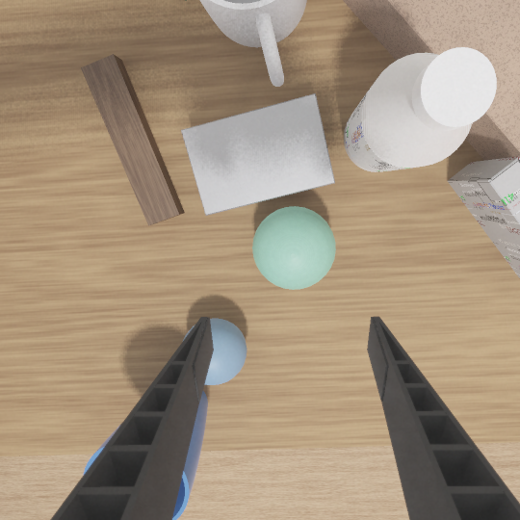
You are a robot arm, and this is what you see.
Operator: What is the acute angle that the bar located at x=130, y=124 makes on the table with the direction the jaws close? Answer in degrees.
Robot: 70 degrees.
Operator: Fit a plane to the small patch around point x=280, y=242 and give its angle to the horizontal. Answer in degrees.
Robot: 24 degrees.
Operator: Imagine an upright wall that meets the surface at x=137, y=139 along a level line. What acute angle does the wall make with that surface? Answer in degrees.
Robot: 90 degrees.
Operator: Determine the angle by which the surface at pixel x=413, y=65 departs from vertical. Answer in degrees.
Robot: 25 degrees.
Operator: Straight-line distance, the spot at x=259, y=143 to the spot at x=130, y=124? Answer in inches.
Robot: 4 inches.
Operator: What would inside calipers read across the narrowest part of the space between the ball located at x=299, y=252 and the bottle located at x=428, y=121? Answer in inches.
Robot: 2 inches.
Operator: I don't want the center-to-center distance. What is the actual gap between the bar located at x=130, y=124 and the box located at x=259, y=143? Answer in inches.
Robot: 1 inch.
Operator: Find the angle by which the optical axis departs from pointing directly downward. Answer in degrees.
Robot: 13 degrees.
